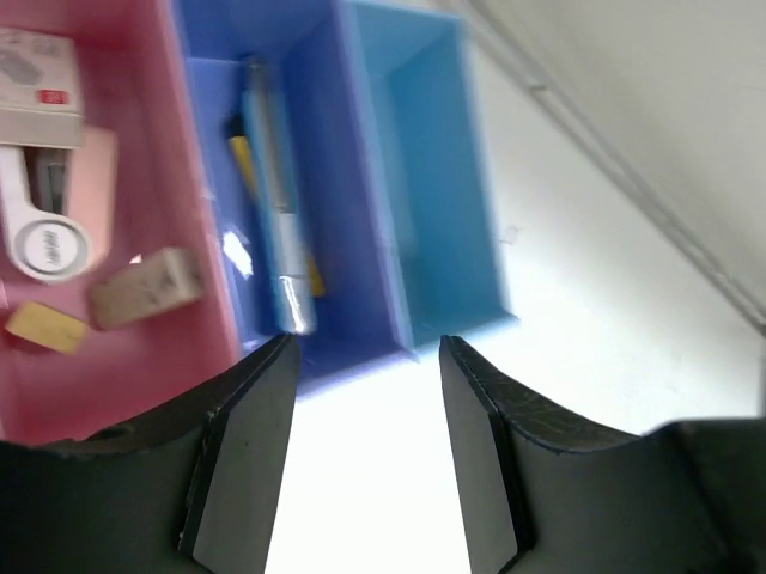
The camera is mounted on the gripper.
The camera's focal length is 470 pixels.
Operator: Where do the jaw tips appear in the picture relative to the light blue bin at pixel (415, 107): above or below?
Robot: below
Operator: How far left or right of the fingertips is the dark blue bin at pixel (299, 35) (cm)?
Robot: 3.6 cm to the left
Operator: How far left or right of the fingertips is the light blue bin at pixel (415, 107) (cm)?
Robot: 2.4 cm to the right
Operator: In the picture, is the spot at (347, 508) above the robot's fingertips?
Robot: no
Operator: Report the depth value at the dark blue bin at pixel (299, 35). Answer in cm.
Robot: 22.8 cm
